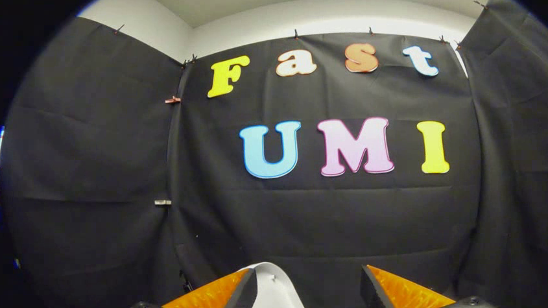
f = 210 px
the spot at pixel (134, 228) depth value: 86.6 centimeters
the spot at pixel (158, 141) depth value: 119.1 centimeters
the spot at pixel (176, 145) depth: 125.3 centimeters
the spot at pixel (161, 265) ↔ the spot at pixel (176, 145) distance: 81.8 centimeters
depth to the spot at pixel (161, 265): 91.1 centimeters
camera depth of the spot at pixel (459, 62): 101.2 centimeters
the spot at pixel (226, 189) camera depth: 107.0 centimeters
